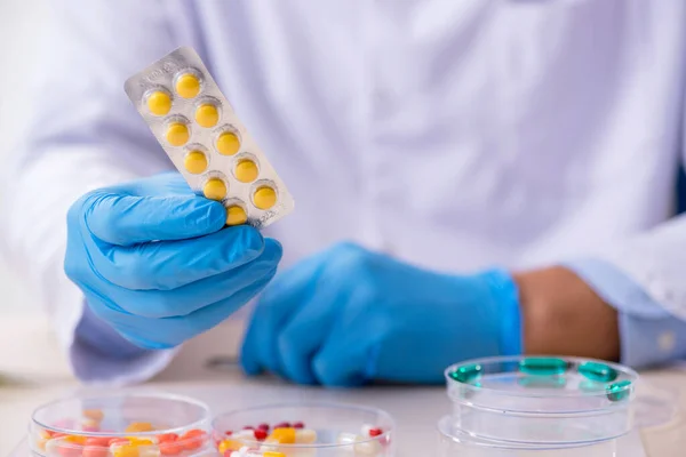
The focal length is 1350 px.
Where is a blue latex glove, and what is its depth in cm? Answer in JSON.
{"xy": [376, 321], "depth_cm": 72.8}
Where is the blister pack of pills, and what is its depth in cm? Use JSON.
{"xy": [207, 138], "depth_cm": 60.1}
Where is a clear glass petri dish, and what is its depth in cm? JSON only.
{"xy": [541, 400], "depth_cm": 64.5}
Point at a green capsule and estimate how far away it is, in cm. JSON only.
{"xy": [543, 366], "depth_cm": 68.7}
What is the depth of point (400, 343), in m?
0.73
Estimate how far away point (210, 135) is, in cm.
60.1
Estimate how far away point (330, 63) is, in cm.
90.3
